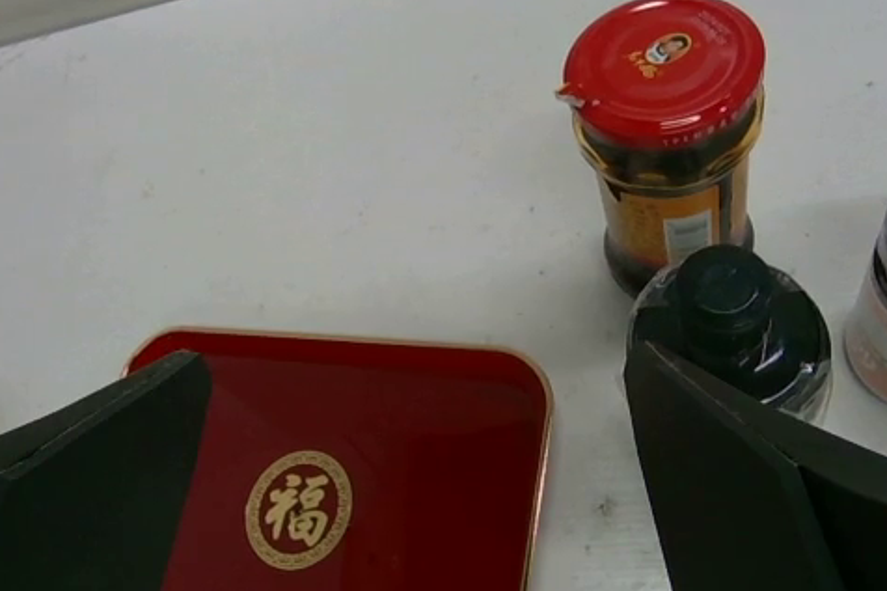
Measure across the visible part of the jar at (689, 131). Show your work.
Real span ~ 5.9 cm
Opposite edges: (587, 162), (760, 110)
Apparent span = sqrt((760 - 587)**2 + (162 - 110)**2) = 181 px
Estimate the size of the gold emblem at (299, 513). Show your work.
Real span ~ 5.4 cm
Opposite edges: (299, 452), (299, 569)
Apparent span = 569 - 452 = 117 px
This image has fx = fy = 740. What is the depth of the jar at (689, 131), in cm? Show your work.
Distance = focal length * real span / apparent span = 740 * 5.9 / 181 = 24.1 cm
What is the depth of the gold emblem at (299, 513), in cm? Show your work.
Distance = focal length * real span / apparent span = 740 * 5.4 / 117 = 34.2 cm
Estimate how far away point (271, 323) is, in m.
0.411
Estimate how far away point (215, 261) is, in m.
0.448
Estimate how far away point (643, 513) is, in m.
0.300
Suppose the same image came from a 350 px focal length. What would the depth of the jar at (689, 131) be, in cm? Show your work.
Distance = focal length * real span / apparent span = 350 * 5.9 / 181 = 11.4 cm
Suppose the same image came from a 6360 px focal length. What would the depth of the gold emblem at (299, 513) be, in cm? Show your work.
Distance = focal length * real span / apparent span = 6360 * 5.4 / 117 = 293.5 cm
